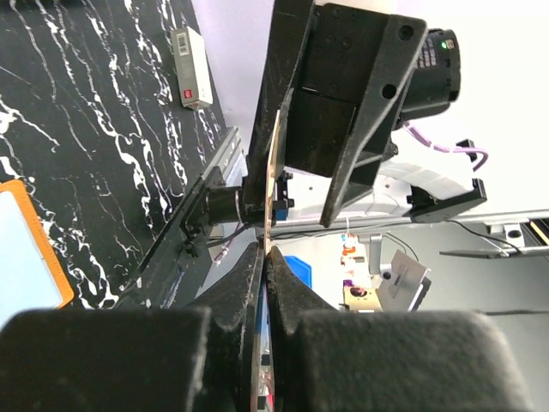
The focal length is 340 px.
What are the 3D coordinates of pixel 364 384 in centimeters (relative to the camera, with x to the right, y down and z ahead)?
(0.9, 1.6, 3.0)

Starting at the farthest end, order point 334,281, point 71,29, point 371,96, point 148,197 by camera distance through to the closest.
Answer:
point 334,281 → point 148,197 → point 71,29 → point 371,96

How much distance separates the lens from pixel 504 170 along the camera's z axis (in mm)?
775

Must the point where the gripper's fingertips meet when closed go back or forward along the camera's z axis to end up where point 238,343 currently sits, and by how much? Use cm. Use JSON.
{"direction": "back", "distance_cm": 10.4}

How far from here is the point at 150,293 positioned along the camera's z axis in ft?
1.31

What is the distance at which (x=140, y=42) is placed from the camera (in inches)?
16.94

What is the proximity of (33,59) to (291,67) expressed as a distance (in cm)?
22.5

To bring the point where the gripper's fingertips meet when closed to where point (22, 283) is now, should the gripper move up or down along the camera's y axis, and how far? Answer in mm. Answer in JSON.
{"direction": "down", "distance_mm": 33}

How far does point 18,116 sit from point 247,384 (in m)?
0.28

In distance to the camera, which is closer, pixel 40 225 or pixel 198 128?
pixel 40 225

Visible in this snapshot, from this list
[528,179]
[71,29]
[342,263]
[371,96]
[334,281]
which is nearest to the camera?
[371,96]

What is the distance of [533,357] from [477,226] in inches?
105.96

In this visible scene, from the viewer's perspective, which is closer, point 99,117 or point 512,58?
point 99,117

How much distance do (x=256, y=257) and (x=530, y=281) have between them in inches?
165.91

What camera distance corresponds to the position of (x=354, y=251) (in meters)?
3.52

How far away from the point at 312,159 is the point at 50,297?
0.719 feet

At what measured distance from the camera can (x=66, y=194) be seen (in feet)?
0.95

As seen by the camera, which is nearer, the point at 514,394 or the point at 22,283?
the point at 514,394

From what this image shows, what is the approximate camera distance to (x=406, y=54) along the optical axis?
0.17 m

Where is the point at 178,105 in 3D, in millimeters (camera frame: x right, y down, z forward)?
(-139, -161, 523)

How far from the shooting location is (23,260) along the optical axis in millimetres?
233

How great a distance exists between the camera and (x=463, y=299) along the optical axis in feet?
10.29

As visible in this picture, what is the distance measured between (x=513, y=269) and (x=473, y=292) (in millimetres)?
679

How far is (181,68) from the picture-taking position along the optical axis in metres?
0.52

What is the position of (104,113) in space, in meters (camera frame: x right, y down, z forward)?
(-0.171, -0.099, 0.349)

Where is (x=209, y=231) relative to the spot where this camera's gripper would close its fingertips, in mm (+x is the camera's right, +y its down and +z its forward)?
(-98, 20, 425)

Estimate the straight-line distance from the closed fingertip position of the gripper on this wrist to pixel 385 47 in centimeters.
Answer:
12.3
